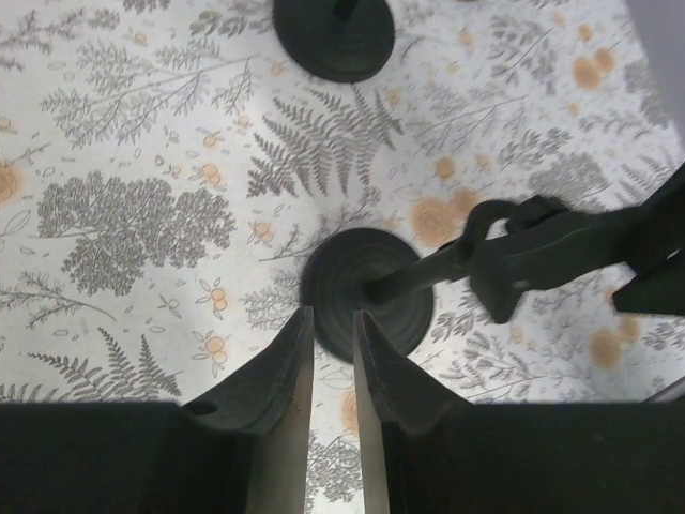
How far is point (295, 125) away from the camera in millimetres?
386

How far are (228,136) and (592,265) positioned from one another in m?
0.278

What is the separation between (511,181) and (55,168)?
389 mm

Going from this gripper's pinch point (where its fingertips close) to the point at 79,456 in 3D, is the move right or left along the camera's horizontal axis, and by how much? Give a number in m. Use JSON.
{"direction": "left", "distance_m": 0.016}

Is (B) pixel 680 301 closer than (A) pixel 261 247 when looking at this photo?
Yes

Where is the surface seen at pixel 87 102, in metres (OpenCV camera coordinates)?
(-0.187, -0.113, 0.334)

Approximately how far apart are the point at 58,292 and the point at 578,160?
494 millimetres

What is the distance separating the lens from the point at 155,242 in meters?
0.332

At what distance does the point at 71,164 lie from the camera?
32.3 cm

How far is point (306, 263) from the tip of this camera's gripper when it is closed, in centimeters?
21.8

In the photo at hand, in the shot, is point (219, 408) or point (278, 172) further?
point (278, 172)

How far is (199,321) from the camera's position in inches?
13.06

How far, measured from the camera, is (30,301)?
0.299m

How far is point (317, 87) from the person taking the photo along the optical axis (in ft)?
1.311

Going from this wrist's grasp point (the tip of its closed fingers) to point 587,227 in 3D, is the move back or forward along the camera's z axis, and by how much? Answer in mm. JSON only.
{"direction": "forward", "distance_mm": 33}

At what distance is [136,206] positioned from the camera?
33.2 cm

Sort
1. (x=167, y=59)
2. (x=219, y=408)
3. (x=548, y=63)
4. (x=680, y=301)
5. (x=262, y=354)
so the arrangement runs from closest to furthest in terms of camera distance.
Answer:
(x=219, y=408)
(x=262, y=354)
(x=680, y=301)
(x=167, y=59)
(x=548, y=63)

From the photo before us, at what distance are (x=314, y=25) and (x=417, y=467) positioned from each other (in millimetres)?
411

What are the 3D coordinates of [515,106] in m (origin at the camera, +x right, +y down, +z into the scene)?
(0.177, -0.154, 0.471)

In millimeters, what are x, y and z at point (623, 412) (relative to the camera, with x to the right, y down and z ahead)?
(21, 12, 34)

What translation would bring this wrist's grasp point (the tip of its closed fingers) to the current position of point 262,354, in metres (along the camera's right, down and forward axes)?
(-0.016, 0.002, -0.045)

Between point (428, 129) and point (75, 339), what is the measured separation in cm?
33.6

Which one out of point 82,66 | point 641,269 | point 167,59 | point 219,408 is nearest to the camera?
point 219,408

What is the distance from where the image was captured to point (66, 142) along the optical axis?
1.064ft

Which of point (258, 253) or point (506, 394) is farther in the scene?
point (506, 394)

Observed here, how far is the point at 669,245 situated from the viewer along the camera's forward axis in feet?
0.637
